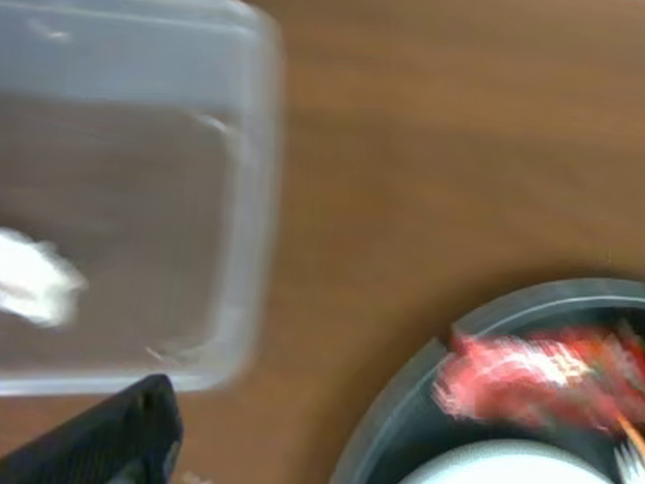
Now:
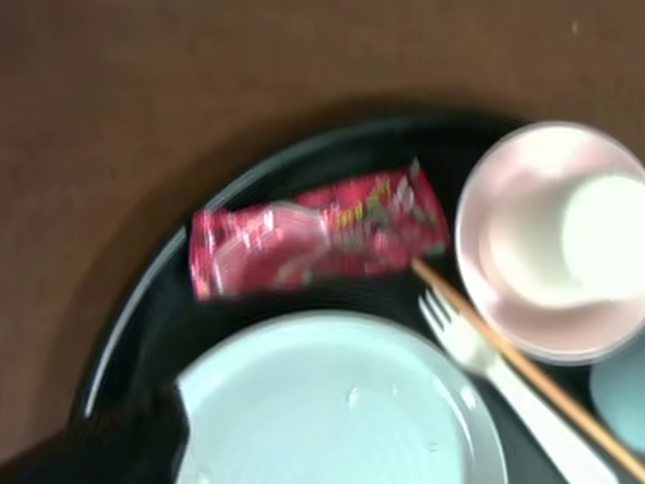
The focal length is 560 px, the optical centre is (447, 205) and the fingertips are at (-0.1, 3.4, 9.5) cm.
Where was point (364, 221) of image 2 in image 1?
[588, 376]
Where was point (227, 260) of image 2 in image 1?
[477, 385]
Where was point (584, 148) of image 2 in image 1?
out of view
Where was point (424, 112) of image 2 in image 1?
[637, 285]
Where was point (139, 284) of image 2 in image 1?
[410, 390]
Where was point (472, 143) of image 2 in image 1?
out of view
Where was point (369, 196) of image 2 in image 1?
[595, 356]
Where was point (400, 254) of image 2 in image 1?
[618, 415]
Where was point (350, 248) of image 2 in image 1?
[574, 396]
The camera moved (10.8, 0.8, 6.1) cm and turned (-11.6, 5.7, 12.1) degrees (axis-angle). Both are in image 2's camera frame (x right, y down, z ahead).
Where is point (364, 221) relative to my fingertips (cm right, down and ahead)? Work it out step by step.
Same point in image 1: (588, 376)
Lens distortion: small
Corrected for the turn = (588, 376) rotated by (11.6, -5.7, -12.1) degrees = (546, 231)
Parallax in x = 546 - 364 = 182 px
Pixels from centre = 546 - 447 = 99 px
Depth = (focal length * move right - pixels from centre * move ahead) / parallax = (560 * 10.8 - 99 * 6.1) / 182 = (6048 - 603.9) / 182 = 5444.1 / 182 = 29.9 cm
Right of the camera = (x - centre x) * depth / focal length = (364 - 447) * 29.9 / 560 = -4.4 cm
Down from the camera = (y - centre y) * depth / focal length = (221 - 205) * 29.9 / 560 = 0.9 cm
Offset = (right, down, depth) - fingertips = (-4.4, 0.9, 29.9) - (-0.1, 3.4, 9.5) = (-4.3, -2.5, 20.4) cm
Between the fingers? no
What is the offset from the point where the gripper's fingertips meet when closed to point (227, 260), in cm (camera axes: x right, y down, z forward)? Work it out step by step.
Same point in image 1: (477, 385)
Lens distortion: small
Corrected for the turn = (477, 385) rotated by (11.6, -5.7, -12.1) degrees = (445, 262)
Parallax in x = 445 - 227 = 218 px
Pixels from centre = 445 - 447 = -2 px
Depth = (focal length * move right - pixels from centre * move ahead) / parallax = (560 * 10.8 - (-2) * 6.1) / 218 = (6048 - (-12.2)) / 218 = 6060.2 / 218 = 27.8 cm
Right of the camera = (x - centre x) * depth / focal length = (227 - 447) * 27.8 / 560 = -10.9 cm
Down from the camera = (y - centre y) * depth / focal length = (260 - 205) * 27.8 / 560 = 2.7 cm
Offset = (right, down, depth) - fingertips = (-10.9, 2.7, 27.8) - (-0.1, 3.4, 9.5) = (-10.8, -0.7, 18.3) cm
Between the fingers? no
